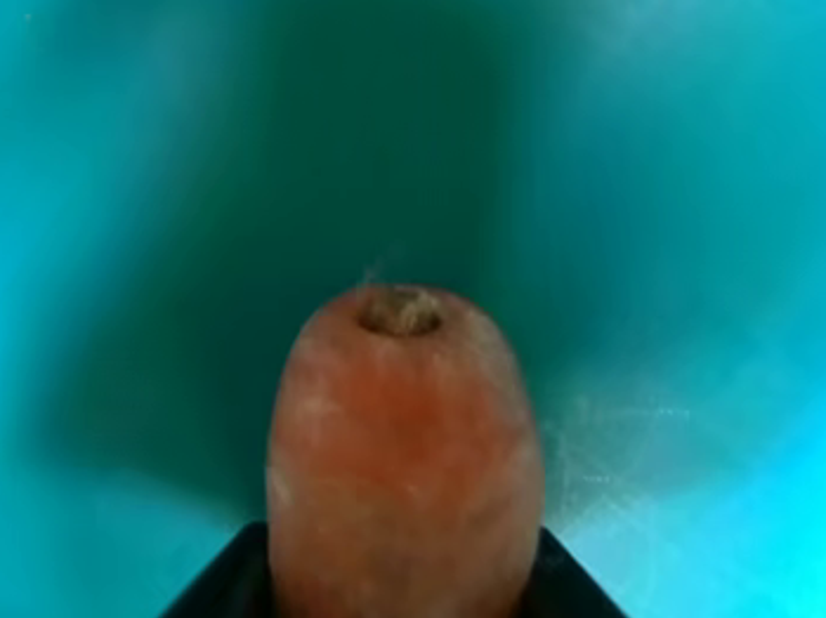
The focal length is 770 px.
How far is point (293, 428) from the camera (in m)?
0.078
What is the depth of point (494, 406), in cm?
7.6
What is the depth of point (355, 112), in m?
0.083
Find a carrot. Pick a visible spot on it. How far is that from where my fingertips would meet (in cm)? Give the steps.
Where the fingertips would meet: pixel (388, 561), depth ≈ 9.5 cm
Carrot: pixel (407, 480), depth ≈ 7.2 cm
Ahead = object depth − fingertip depth = 7.2 − 9.5 = -2.3 cm
Right of the fingertips ≈ 0.2 cm
Down from the fingertips ≈ -1.6 cm
Distance = √(ahead² + right² + down²) = √((-2.3)² + 0.2² + (-1.6)²) = 2.8 cm
